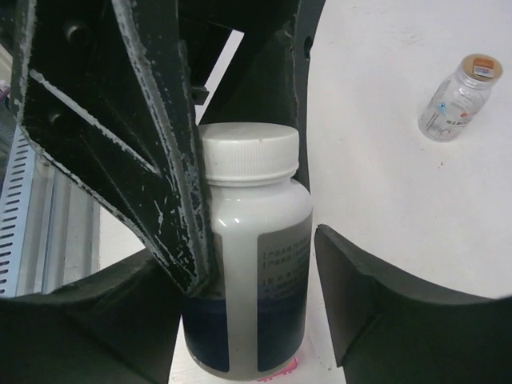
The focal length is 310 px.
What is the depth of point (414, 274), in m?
0.313
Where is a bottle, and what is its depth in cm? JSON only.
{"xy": [462, 94], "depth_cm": 32.6}
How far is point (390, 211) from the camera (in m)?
0.345
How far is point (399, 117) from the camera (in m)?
0.404
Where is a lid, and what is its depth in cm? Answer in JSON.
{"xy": [241, 151], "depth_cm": 8.9}
